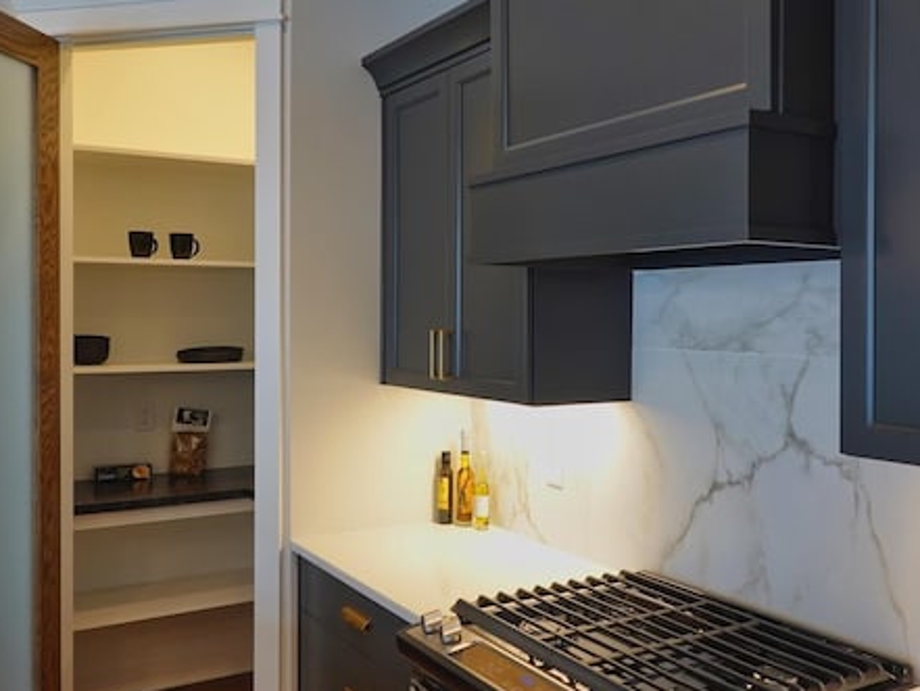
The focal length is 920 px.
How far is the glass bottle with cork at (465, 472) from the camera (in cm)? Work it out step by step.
Endpoints: (466, 432), (461, 524)
Real size ≈ 28.1 cm
Size in pixels = sqrt((466 - 461)^2 + (524 - 432)^2) = 92 px
Depth = focal length * real size / size in pixels = 920 * 28.1 / 92 = 281.0 cm
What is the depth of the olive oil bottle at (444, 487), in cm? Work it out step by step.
Endpoints: (443, 450), (443, 524)
Real size ≈ 22.7 cm
Size in pixels = 524 - 450 = 74 px
Depth = focal length * real size / size in pixels = 920 * 22.7 / 74 = 282.2 cm
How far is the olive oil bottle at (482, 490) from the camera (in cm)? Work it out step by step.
Endpoints: (482, 459), (477, 529)
Real size ≈ 21.4 cm
Size in pixels = sqrt((482 - 477)^2 + (529 - 459)^2) = 70 px
Depth = focal length * real size / size in pixels = 920 * 21.4 / 70 = 281.3 cm
